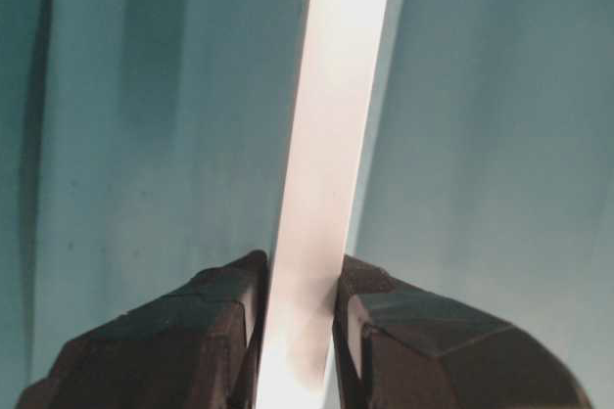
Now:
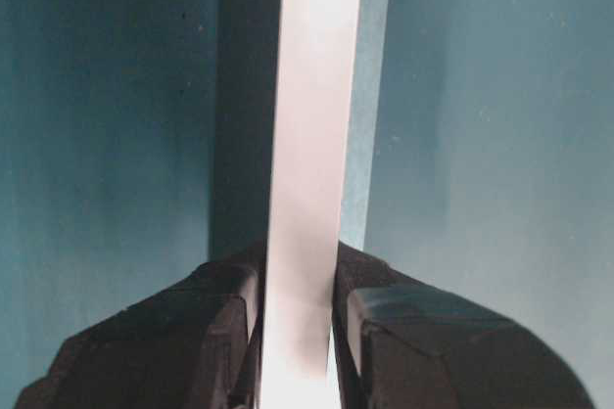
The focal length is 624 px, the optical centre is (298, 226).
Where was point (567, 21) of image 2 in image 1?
[468, 92]
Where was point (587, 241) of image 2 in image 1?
[474, 194]
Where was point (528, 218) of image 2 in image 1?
[447, 181]
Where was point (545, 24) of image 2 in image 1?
[458, 92]
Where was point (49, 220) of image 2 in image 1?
[224, 159]
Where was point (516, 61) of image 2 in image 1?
[445, 107]
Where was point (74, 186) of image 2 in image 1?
[239, 144]
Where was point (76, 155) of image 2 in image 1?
[242, 129]
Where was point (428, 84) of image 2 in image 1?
[405, 114]
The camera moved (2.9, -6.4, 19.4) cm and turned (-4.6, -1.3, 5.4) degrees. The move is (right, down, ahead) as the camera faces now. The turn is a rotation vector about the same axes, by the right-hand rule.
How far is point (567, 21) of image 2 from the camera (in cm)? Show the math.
Same point in image 1: (468, 92)
Lens distortion: small
Corrected for the turn = (468, 92) rotated by (4.6, 1.3, -5.4) degrees = (471, 21)
Disparity in x = 471 - 567 = -96 px
Pixels from centre = 471 - 298 = 173 px
Depth = (focal length * move right - pixels from centre * move ahead) / disparity = (624 * 2.9 - 173 * 19.4) / (-96) = (1809.6 - 3356.2) / (-96) = -1546.6 / (-96) = 16.1 cm
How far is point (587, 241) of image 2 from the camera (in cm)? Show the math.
Same point in image 1: (474, 194)
Lens distortion: small
Corrected for the turn = (474, 194) rotated by (4.6, 1.3, -5.4) degrees = (485, 126)
Disparity in y = 126 - 241 = -115 px
Pixels from centre = 126 - 226 = -100 px
Depth = (focal length * move down - pixels from centre * move ahead) / disparity = (624 * (-6.4) - (-100) * 19.4) / (-115) = (-3993.6 - (-1940)) / (-115) = -2053.6 / (-115) = 17.9 cm
